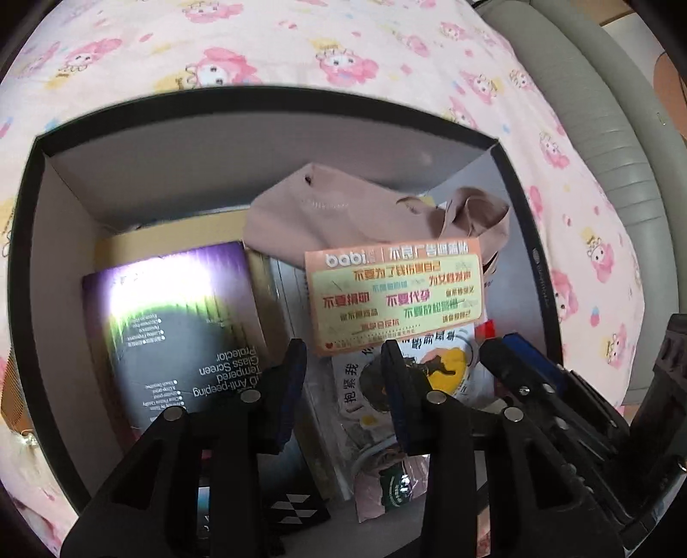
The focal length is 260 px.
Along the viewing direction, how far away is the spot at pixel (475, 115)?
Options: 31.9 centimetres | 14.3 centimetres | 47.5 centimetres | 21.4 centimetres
31.9 centimetres

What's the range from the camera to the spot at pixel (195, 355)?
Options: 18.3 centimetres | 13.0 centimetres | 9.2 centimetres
13.0 centimetres

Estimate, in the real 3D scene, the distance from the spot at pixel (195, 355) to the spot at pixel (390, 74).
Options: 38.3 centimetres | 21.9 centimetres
38.3 centimetres

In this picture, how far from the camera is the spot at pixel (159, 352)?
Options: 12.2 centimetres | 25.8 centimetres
12.2 centimetres

